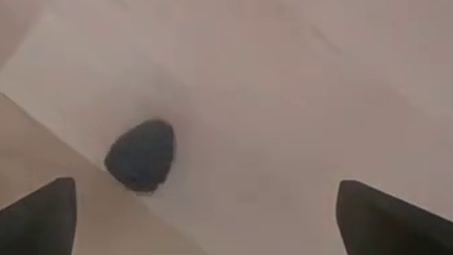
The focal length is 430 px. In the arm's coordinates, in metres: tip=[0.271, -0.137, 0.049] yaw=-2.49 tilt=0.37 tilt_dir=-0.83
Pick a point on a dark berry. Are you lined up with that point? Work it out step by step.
Dark berry: pixel (141, 154)
Going straight down, the gripper lands at: (203, 182)
Gap right in the picture ≈ -0.023 m
Gap up in the picture ≈ 0.011 m
Picture right, in the arm's axes = (cos(yaw), sin(yaw)) = (cos(-2.49), sin(-2.49)) = (-0.795, -0.606)
Picture up, in the arm's axes = (-sin(yaw), cos(yaw)) = (0.606, -0.795)
Move = gap right × picture right + gap up × picture up = -0.023 × (-0.795, -0.606) + 0.011 × (0.606, -0.795) = (0.025, 0.005) m
Goal = tip + move = (0.271, -0.137) + (0.025, 0.005) = (0.296, -0.132) m
Distance to move = √(0.025² + 0.005²) = 0.025 m
Lined up (within 0.02 m)? 0.025 ≥ 0.02, so no
